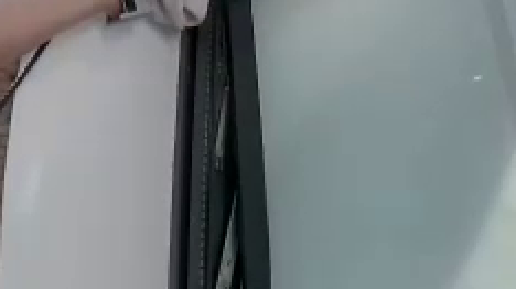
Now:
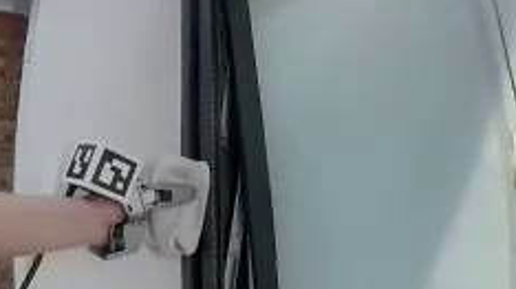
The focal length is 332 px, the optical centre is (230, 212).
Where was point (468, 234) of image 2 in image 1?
[480, 285]
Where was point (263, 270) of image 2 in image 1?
out of view
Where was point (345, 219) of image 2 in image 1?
[343, 255]
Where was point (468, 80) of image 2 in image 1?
[489, 107]
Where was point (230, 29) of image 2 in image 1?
[231, 41]
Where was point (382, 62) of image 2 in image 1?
[392, 83]
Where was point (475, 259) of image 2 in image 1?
out of view
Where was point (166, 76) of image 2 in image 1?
[161, 89]
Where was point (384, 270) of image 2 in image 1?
out of view
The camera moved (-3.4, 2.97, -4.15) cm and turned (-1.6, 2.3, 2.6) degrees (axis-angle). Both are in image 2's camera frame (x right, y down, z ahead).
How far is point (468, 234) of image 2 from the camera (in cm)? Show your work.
Same point in image 1: (480, 285)
Lens distortion: too large to triangulate
Estimated depth: about 35.6 cm
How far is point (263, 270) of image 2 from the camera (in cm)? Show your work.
Same point in image 1: out of view, so can't triangulate
Estimated depth: about 60.3 cm
